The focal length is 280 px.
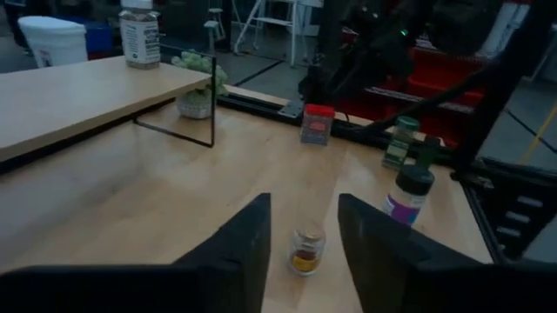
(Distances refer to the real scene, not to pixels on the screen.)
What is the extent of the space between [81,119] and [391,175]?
52.5 cm

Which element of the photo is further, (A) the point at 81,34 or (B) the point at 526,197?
(A) the point at 81,34

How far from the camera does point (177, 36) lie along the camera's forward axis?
10.617 feet

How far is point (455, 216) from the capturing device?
484mm

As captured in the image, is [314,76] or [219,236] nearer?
[219,236]

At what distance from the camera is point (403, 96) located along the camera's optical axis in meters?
1.797

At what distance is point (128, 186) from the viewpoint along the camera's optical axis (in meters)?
0.440

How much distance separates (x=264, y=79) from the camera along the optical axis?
11.642 feet

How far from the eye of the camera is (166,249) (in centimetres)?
34.9

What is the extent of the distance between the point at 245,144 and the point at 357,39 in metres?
0.300

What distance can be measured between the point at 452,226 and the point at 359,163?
0.209 metres

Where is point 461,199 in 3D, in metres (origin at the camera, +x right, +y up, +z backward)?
(0.346, -0.077, -0.533)

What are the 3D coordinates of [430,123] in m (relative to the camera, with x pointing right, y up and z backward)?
(0.988, 0.239, -1.846)

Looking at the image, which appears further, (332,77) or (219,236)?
(332,77)

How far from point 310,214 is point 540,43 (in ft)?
1.656

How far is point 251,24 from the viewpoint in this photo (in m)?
4.804

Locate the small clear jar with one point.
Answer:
(305,250)

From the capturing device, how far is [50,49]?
2.305 meters
